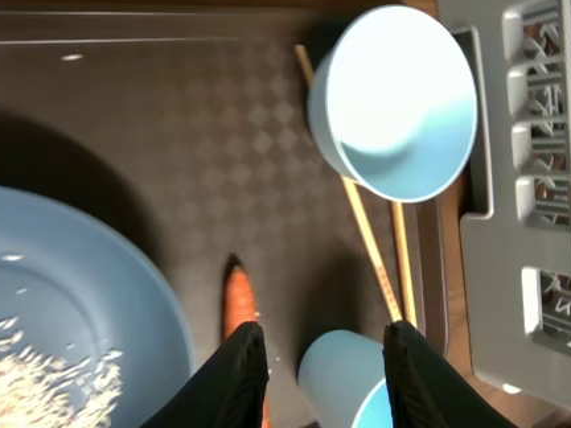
Tell me the gap between the fingertips and the light-blue bowl located at (x=391, y=99). Answer in centimeters.
24.4
